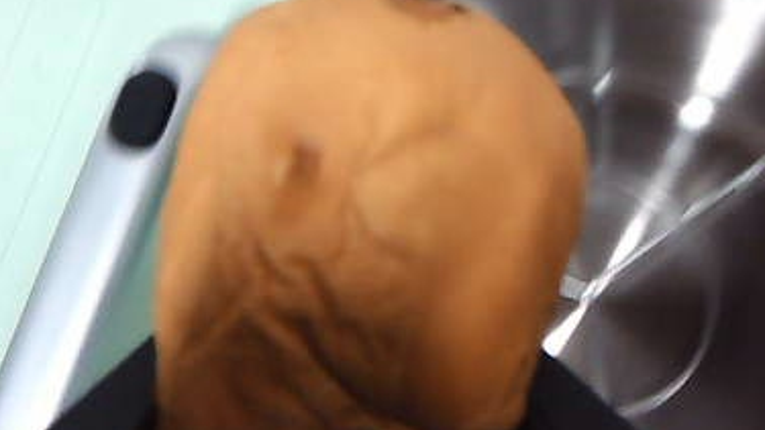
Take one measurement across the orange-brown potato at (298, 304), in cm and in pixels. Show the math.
Real size ≈ 4.1 cm
Edge pixels: (158, 291), (544, 327)
Size in pixels = √((544 - 158)² + (327 - 291)²) = 388 px
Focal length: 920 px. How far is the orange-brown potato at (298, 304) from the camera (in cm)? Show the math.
Distance from the camera = focal length × real size / size in pixels = 920 × 4.1 / 388 = 9.7 cm
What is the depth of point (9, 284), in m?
0.270
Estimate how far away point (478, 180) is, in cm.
9.0
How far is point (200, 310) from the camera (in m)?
0.095
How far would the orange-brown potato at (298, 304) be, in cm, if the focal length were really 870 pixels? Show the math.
Distance from the camera = focal length × real size / size in pixels = 870 × 4.1 / 388 = 9.2 cm
